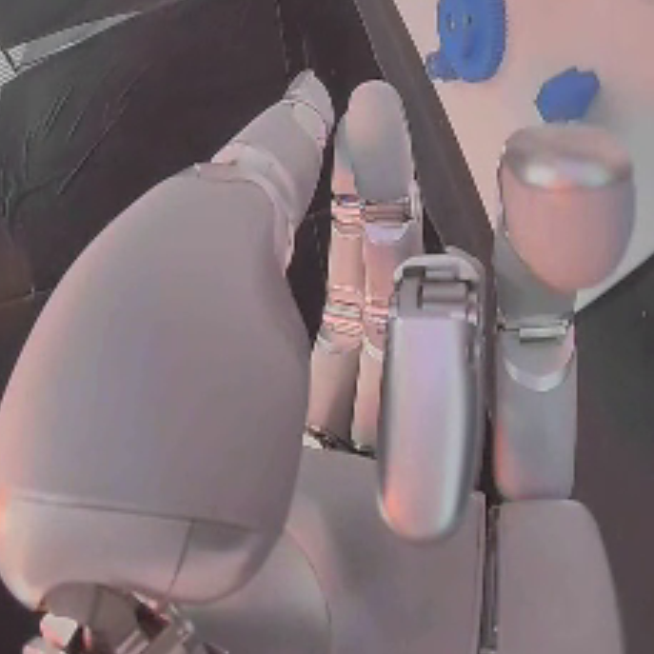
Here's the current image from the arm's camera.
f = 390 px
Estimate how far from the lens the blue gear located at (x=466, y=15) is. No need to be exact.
Roughly 178 millimeters.
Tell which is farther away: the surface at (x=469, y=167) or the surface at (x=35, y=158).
The surface at (x=35, y=158).
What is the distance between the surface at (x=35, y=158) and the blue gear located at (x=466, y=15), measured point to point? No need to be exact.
Roughly 1364 millimeters.
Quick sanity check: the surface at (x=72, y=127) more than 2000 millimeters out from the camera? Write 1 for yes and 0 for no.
0
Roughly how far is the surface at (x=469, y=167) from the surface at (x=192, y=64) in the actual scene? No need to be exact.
Roughly 1054 millimeters.
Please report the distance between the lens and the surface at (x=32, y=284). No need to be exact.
Roughly 905 millimeters.
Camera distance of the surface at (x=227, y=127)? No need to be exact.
Roughly 934 millimeters.
